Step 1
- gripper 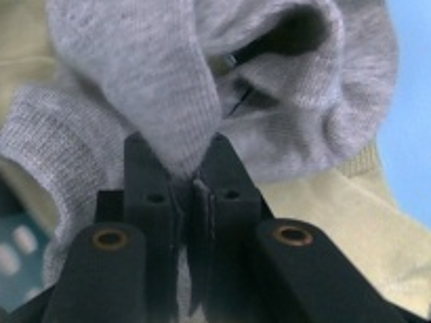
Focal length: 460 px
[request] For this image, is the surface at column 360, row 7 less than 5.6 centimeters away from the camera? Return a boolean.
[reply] False
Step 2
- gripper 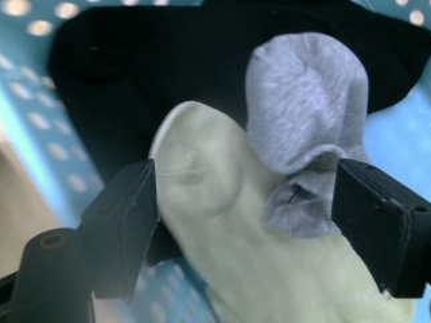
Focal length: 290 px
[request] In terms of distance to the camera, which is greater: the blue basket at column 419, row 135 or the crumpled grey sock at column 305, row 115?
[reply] The blue basket
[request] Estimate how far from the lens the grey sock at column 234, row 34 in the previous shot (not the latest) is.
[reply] 9.0 centimeters
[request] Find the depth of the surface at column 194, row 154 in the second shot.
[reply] 17.3 centimeters
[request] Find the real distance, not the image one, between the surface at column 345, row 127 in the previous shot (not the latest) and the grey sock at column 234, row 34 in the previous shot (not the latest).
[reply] 3.9 centimeters
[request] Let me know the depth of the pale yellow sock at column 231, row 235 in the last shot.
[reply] 17.2 centimeters
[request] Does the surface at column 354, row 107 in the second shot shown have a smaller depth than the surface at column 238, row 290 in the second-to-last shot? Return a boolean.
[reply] False
